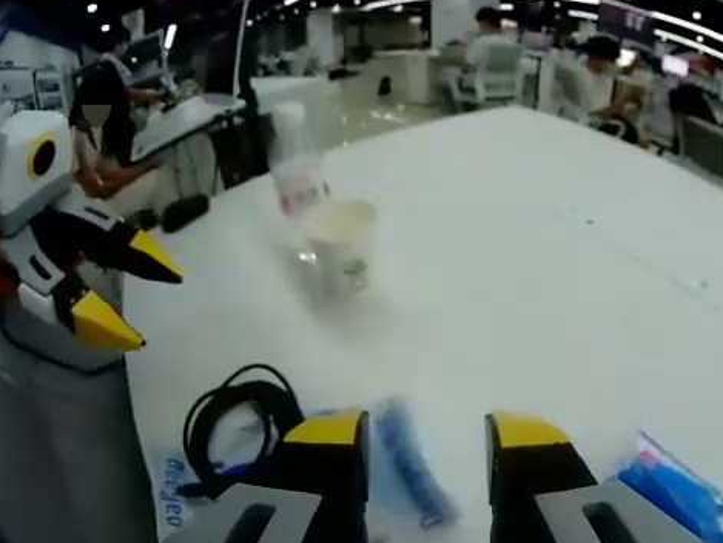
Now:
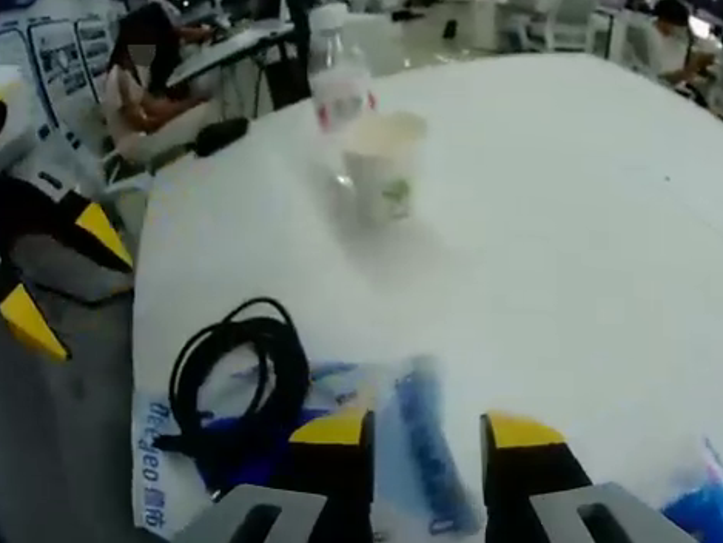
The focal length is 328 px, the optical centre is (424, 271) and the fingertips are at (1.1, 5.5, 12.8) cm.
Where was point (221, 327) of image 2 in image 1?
[221, 391]
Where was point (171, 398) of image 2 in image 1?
[187, 453]
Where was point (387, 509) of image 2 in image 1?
[378, 512]
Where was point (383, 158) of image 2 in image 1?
[343, 243]
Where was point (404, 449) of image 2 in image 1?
[390, 468]
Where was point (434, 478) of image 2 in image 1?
[418, 488]
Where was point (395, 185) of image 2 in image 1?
[354, 264]
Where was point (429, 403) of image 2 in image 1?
[405, 434]
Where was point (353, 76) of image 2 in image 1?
[309, 167]
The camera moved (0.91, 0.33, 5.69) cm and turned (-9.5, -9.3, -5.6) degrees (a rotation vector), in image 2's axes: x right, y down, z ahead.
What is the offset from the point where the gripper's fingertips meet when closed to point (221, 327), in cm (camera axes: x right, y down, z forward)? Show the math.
Same point in image 1: (221, 391)
Lens distortion: too large to triangulate
Depth ≈ 19.8 cm
Right of the camera ≈ -14.4 cm
Down from the camera ≈ 4.0 cm
From the fingertips = (right, down, depth) − fingertips = (-14.4, 4.0, 19.8) − (1.1, 5.5, 12.8) = (-15.5, -1.5, 7.0) cm
Between the fingers? no
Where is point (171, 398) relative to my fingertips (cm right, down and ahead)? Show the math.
Same point in image 1: (187, 453)
Lens distortion: too large to triangulate
Depth ≈ 15.4 cm
Right of the camera ≈ -16.4 cm
Down from the camera ≈ 8.3 cm
From the fingertips = (right, down, depth) − fingertips = (-16.4, 8.3, 15.4) − (1.1, 5.5, 12.8) = (-17.5, 2.8, 2.6) cm
Between the fingers? no
